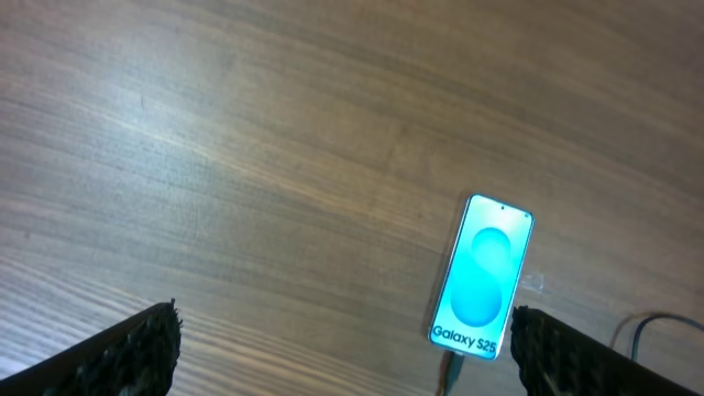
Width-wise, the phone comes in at 68 mm.
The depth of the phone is 332 mm.
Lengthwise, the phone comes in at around 145 mm.
